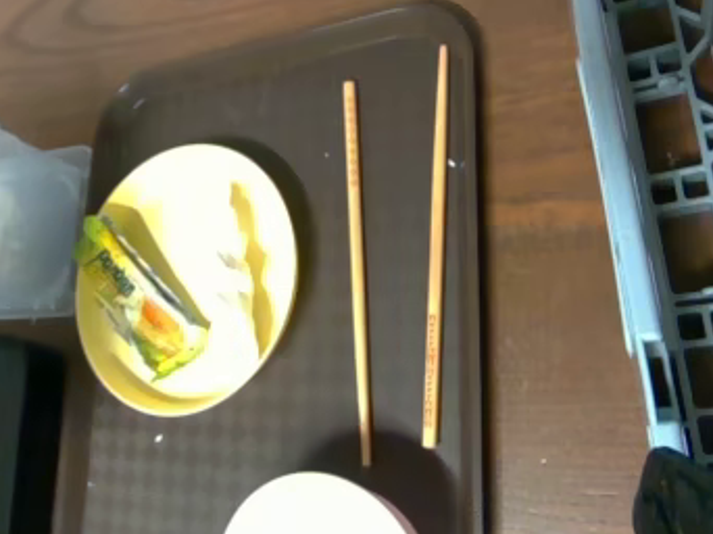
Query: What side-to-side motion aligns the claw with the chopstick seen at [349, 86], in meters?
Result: right by 0.036 meters
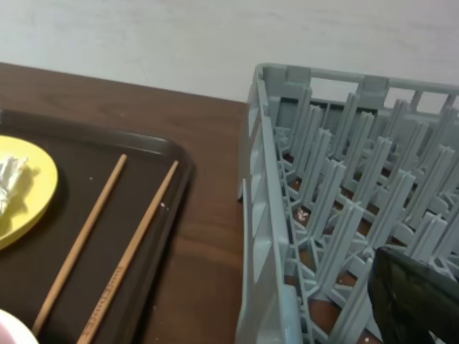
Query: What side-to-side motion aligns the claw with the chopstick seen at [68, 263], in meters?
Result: left by 0.084 meters
